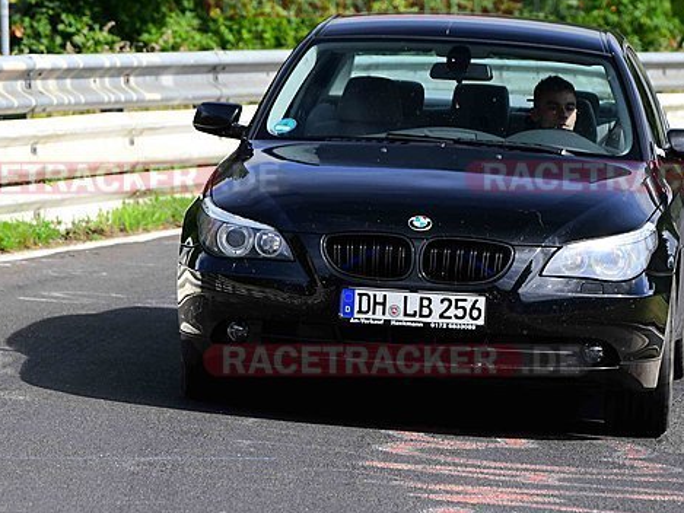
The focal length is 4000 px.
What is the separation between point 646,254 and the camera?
1415cm

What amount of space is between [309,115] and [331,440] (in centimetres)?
325

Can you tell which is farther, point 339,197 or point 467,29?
point 467,29

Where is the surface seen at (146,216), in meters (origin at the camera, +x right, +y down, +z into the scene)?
(-1.26, -0.26, 25.75)

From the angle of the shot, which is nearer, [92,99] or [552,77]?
[552,77]

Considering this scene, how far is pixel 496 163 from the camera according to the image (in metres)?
15.3

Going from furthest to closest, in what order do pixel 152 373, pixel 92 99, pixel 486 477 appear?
pixel 92 99 > pixel 152 373 > pixel 486 477

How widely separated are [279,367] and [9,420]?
104cm

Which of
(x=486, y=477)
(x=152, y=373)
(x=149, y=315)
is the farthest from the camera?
(x=149, y=315)

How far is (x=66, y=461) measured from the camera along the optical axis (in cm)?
1245

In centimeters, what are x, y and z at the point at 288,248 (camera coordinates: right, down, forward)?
(-19, -3, 1394)

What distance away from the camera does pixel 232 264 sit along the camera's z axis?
46.2ft

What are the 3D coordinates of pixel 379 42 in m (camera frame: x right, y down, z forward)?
(0.16, -0.91, 17.04)

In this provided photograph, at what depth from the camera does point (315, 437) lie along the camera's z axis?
1357cm

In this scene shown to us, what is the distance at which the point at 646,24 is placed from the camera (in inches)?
2508

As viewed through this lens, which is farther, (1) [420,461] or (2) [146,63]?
(2) [146,63]

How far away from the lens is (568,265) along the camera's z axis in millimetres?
13813

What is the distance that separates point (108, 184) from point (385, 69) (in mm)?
2318

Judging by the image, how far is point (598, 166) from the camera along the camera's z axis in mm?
15447

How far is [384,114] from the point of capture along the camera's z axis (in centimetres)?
1634

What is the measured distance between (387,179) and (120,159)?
11.3 m

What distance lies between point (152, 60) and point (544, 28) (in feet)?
30.0

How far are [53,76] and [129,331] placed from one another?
22.3ft
